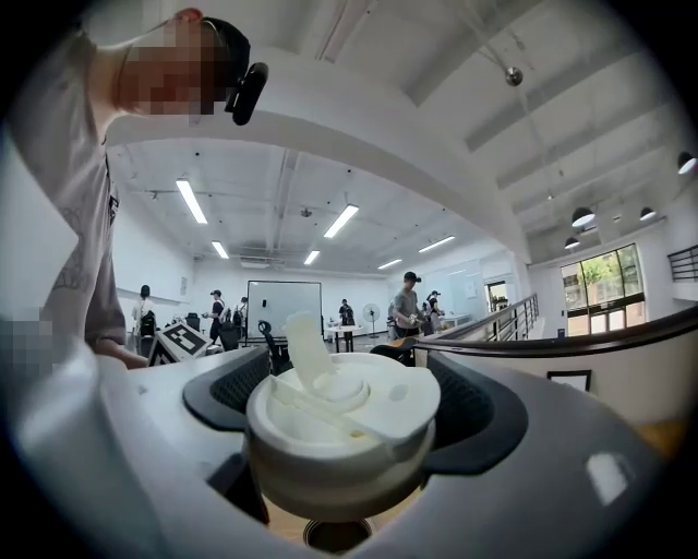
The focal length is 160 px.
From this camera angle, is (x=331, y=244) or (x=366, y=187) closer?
(x=366, y=187)

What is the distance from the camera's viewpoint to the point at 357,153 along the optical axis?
3.030ft

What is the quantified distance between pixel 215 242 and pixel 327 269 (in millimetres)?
3905

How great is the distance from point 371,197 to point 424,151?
241.1 cm

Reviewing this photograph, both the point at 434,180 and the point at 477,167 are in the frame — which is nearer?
the point at 434,180

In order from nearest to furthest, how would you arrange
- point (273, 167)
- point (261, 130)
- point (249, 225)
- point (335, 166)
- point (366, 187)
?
point (261, 130)
point (273, 167)
point (335, 166)
point (366, 187)
point (249, 225)

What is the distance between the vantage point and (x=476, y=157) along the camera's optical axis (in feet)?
7.382

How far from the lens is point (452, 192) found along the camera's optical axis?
130.2cm

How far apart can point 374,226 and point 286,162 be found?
315.0cm

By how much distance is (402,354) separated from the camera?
0.851 metres

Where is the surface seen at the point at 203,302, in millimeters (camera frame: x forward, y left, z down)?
(4411, 4843, 936)

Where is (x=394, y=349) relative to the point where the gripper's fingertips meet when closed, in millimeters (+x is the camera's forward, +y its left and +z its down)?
(701, -248, 342)

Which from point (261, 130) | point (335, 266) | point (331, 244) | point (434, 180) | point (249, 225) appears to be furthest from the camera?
point (335, 266)

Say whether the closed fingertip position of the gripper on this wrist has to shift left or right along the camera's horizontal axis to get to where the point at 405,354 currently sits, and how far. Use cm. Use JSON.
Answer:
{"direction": "right", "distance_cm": 32.6}

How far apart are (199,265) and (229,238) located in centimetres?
179.3

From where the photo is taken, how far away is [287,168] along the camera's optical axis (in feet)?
7.947

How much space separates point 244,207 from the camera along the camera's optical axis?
3.232 m

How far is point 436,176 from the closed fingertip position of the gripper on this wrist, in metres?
1.576

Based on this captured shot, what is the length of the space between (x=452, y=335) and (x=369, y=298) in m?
5.616

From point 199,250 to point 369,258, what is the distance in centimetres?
650.0

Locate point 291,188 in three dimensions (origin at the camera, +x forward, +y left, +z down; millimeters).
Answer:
(2860, 1090, -1664)

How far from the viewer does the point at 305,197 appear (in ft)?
11.006

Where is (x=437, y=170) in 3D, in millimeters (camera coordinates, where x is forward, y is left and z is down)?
(1222, -798, -930)

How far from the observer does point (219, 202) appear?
2.871 meters

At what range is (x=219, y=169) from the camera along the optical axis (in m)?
2.117

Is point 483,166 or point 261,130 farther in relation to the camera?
point 483,166

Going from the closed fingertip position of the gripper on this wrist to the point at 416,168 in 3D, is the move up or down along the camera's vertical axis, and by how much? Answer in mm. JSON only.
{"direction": "up", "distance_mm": 848}
